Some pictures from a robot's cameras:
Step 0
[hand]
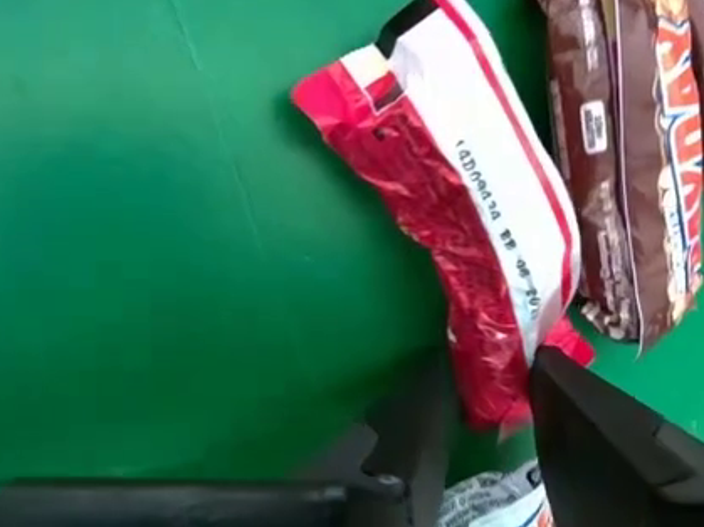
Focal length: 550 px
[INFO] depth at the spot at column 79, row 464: 8.7 centimeters.
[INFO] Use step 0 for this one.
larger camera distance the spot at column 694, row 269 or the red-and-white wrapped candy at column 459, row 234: The spot at column 694, row 269.
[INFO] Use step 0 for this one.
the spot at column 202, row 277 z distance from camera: 9.2 centimeters.
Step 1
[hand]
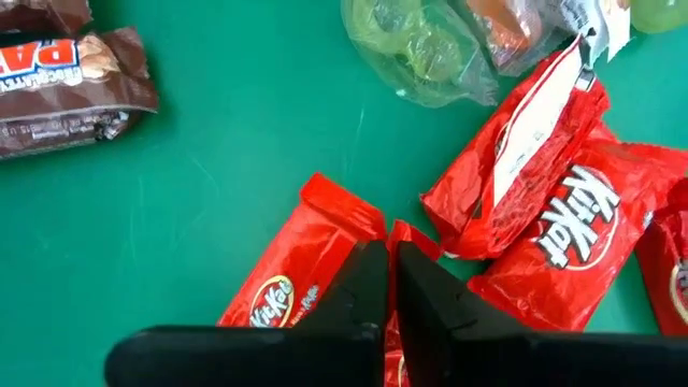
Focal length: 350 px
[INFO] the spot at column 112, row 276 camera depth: 11.7 centimeters.
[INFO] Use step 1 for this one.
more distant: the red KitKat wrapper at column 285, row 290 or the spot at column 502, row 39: The spot at column 502, row 39.
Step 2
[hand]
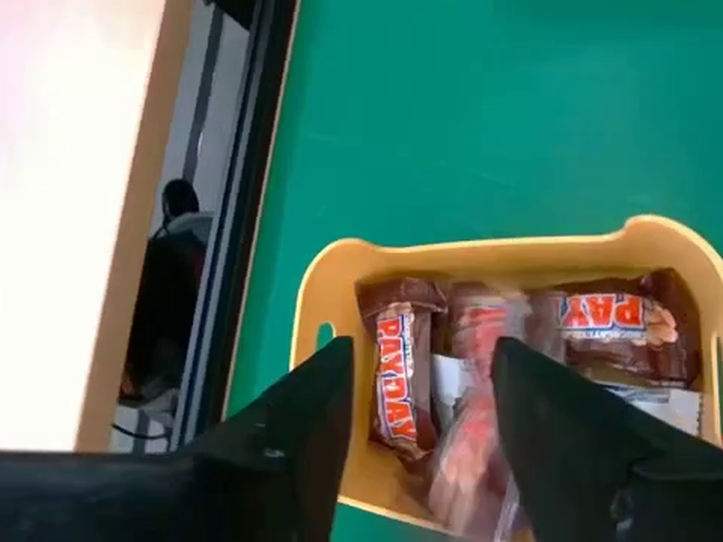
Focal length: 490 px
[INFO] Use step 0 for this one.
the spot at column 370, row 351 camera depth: 10.5 centimeters.
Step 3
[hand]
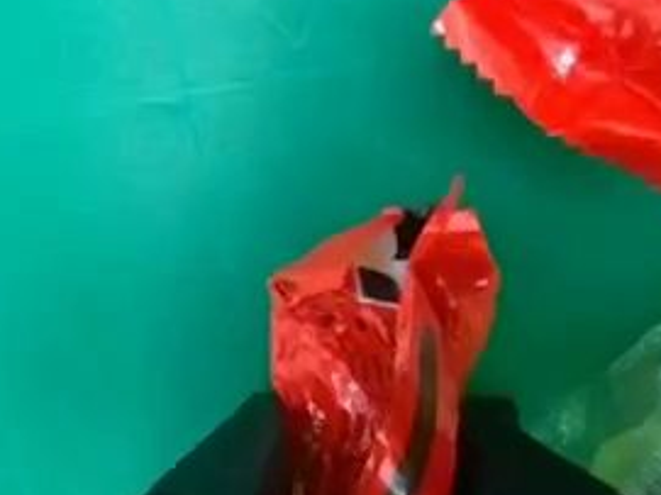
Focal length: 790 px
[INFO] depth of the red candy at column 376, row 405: 8.7 centimeters.
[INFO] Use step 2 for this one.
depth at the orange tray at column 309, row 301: 21.3 centimeters.
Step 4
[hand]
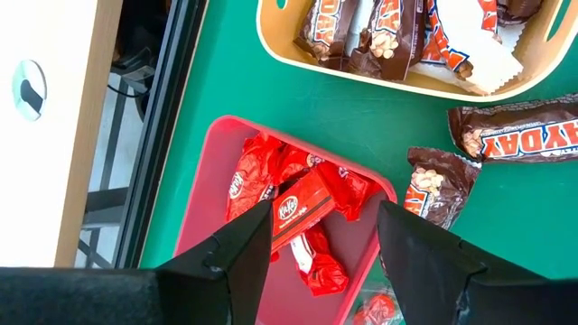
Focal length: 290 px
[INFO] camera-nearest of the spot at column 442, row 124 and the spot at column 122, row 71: The spot at column 442, row 124.
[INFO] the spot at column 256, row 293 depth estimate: 8.2 centimeters.
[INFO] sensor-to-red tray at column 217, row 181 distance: 21.9 centimeters.
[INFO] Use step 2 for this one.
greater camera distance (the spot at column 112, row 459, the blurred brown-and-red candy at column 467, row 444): The blurred brown-and-red candy at column 467, row 444.
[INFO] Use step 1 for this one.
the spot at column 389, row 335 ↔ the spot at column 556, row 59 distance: 11.4 centimeters.
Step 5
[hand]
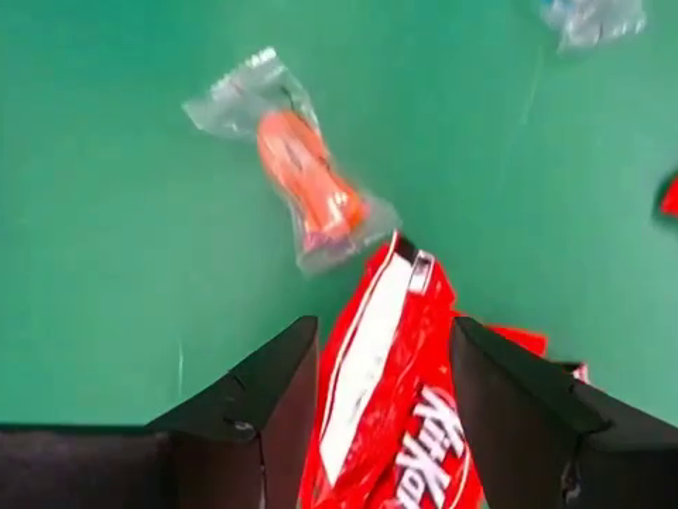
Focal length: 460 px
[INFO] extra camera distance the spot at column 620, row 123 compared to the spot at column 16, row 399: 2.3 centimeters.
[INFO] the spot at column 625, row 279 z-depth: 16.8 centimeters.
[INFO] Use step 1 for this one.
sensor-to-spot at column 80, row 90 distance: 10.7 centimeters.
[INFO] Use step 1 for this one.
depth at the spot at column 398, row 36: 12.7 centimeters.
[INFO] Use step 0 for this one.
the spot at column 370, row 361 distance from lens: 10.5 centimeters.
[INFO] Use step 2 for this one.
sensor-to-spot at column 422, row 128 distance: 26.6 centimeters.
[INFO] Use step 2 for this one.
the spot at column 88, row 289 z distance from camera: 37.6 centimeters.
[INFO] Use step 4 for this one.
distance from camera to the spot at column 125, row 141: 141.7 centimeters.
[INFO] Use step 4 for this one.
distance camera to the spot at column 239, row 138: 21.8 centimeters.
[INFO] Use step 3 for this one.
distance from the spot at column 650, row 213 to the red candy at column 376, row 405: 4.3 centimeters.
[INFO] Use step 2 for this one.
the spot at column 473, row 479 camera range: 17.3 centimeters.
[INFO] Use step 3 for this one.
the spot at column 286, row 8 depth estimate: 10.0 centimeters.
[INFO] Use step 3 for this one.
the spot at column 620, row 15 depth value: 8.5 centimeters.
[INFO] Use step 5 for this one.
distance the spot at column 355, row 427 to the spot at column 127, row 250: 9.7 centimeters.
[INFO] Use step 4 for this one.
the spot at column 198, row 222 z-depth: 22.0 centimeters.
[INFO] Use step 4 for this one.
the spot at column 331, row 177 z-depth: 20.6 centimeters.
